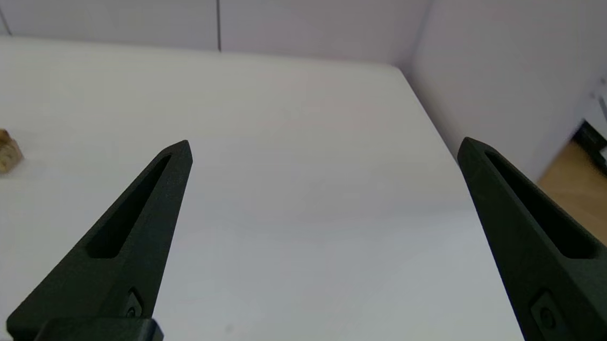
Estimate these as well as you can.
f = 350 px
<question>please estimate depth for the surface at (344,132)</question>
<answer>about 523 mm</answer>
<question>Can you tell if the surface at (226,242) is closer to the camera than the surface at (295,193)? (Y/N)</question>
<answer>Y</answer>
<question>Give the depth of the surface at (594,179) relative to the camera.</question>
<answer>about 1989 mm</answer>
